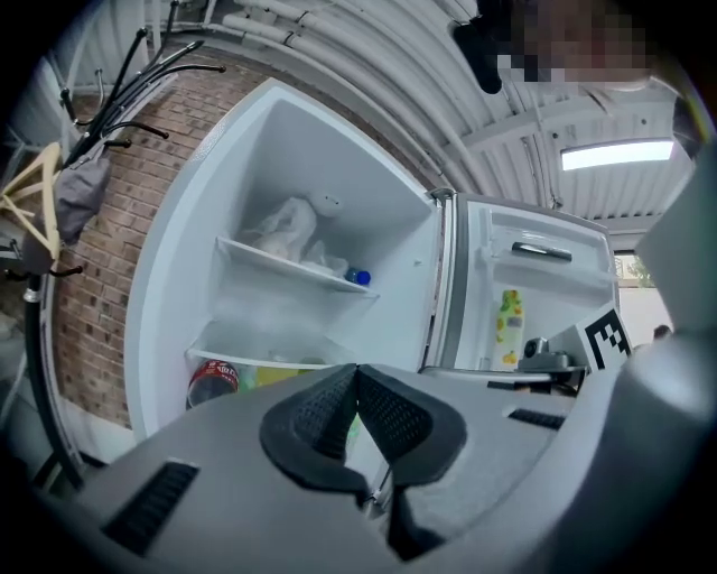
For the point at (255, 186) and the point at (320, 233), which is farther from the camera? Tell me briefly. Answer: I think the point at (320, 233).
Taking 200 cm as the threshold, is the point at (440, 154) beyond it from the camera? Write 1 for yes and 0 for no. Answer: 0
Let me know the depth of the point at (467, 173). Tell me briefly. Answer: That's 133.4 cm.
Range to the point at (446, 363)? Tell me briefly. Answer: 28.2 cm or so.
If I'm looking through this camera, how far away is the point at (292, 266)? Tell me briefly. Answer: It's 34.1 cm away.
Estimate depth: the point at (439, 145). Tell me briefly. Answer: Its depth is about 112.0 cm.
